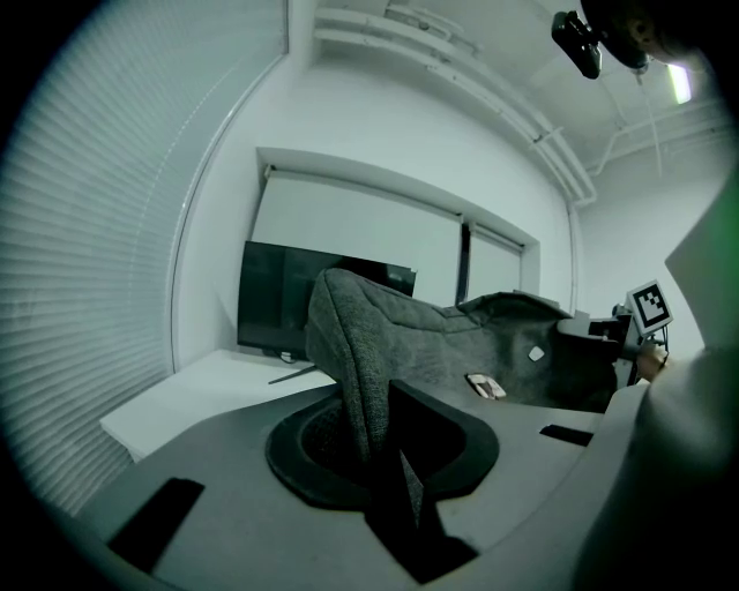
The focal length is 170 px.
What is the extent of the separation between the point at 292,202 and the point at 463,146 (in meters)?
1.235

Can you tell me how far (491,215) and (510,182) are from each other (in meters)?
0.477

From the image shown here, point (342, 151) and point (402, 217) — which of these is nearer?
point (342, 151)

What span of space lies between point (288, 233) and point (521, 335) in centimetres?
99.6

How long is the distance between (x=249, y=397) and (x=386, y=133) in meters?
1.376

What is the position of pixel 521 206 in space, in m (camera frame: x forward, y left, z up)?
(1.077, -1.215, 0.729)

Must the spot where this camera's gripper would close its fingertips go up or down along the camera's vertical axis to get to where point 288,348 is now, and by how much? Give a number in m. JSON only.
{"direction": "down", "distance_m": 0.130}

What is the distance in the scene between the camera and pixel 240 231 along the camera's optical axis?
29.28 inches

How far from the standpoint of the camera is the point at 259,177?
2.534 feet

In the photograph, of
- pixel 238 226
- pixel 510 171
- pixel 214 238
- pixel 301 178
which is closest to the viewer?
pixel 214 238

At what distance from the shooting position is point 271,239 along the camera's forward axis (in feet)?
2.682

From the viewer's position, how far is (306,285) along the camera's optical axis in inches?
21.53

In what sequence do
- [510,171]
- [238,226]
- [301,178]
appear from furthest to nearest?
[510,171] → [301,178] → [238,226]

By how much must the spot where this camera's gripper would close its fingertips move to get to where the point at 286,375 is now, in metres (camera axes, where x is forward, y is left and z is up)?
(0.450, 0.316, -0.239)

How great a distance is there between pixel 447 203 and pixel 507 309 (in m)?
0.997

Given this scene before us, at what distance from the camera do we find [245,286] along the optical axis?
1.641 feet

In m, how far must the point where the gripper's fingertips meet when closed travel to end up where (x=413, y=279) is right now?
0.549

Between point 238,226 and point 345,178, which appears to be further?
point 345,178

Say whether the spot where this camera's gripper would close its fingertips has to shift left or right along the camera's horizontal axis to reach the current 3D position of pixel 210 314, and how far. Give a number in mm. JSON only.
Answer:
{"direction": "left", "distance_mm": 701}

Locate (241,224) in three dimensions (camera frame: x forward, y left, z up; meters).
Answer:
(0.737, 0.669, 0.362)

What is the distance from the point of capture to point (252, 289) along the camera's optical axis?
0.507 m

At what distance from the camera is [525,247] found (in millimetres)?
1287

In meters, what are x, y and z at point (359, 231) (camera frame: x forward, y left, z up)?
(0.929, 0.071, 0.352)

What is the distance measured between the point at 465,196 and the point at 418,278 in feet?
1.978

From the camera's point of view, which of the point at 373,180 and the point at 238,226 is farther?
the point at 373,180

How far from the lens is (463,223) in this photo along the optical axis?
118.8 cm

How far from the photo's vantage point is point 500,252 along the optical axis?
4.146 ft
